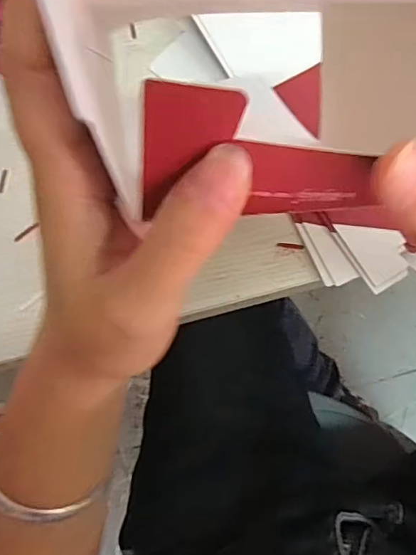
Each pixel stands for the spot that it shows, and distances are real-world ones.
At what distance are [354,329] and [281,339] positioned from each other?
1.509 feet

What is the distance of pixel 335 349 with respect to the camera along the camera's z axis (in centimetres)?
99.0

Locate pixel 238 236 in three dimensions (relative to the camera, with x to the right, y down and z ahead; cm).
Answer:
(2.1, -2.7, 31.0)

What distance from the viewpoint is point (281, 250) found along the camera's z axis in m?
0.310

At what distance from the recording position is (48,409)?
0.196m

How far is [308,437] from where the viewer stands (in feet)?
1.545

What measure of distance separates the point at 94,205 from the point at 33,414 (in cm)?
9.4

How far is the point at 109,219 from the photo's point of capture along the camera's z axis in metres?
0.147

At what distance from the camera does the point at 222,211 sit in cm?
12.9

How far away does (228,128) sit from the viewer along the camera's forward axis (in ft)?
0.384

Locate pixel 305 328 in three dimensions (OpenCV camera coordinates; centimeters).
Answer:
(14.2, 6.8, 70.2)

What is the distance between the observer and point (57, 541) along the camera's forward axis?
9.62 inches

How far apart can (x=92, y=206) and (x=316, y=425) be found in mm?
415

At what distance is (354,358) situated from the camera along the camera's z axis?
3.187 ft

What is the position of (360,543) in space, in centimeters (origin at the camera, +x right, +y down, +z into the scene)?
(10.9, 18.1, 35.8)
